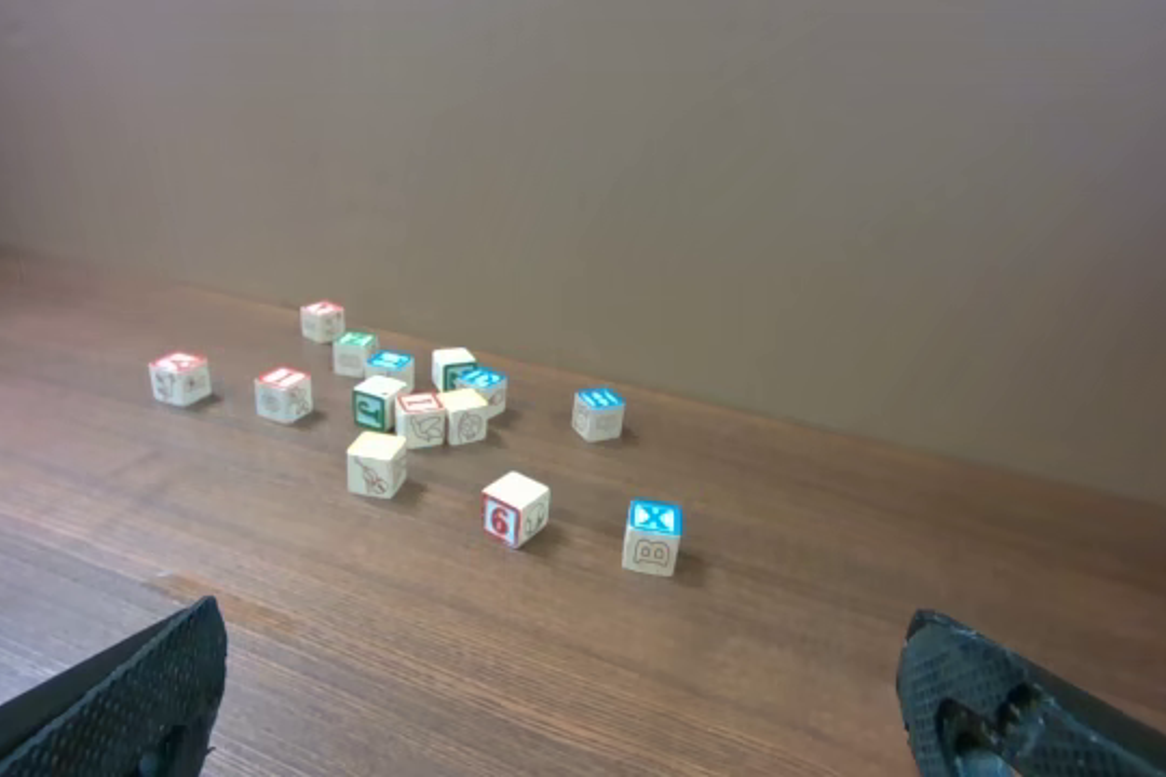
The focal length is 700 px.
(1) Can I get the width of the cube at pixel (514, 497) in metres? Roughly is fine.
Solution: 0.04 m.
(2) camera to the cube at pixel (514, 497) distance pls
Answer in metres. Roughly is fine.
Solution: 0.41 m.
